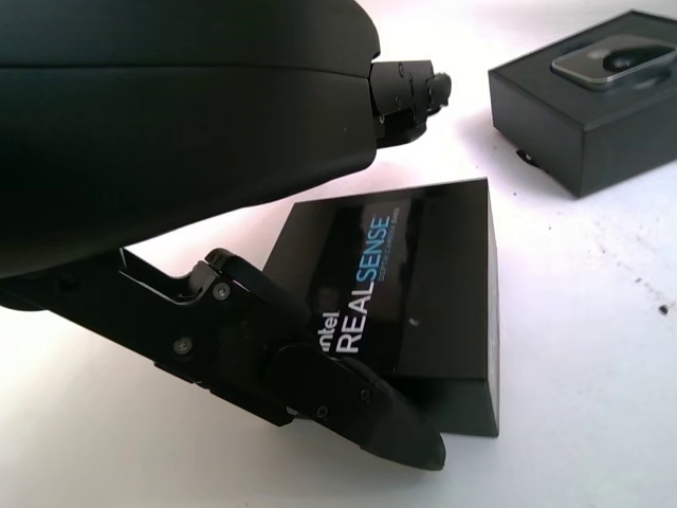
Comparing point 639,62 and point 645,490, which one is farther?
point 639,62

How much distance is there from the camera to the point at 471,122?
230mm

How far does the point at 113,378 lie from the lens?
190 mm

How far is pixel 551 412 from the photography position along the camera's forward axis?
13.3 cm

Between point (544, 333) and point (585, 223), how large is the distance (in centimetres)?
5.7

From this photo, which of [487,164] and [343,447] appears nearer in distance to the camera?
[343,447]

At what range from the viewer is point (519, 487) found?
0.403ft

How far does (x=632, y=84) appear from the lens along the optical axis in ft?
0.540

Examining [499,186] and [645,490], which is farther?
[499,186]

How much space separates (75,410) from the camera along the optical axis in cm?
18.4

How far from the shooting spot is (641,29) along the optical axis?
0.181 meters

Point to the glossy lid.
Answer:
(406, 285)

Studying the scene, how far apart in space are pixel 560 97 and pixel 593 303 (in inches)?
3.36

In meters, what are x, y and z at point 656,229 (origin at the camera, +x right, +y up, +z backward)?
(0.129, 0.009, -0.167)

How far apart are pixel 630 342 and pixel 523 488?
0.063 metres

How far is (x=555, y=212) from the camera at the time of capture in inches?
7.15

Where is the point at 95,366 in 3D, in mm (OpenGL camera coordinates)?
(-116, -56, -196)

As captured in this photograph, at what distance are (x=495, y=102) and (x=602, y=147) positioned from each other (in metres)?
0.061
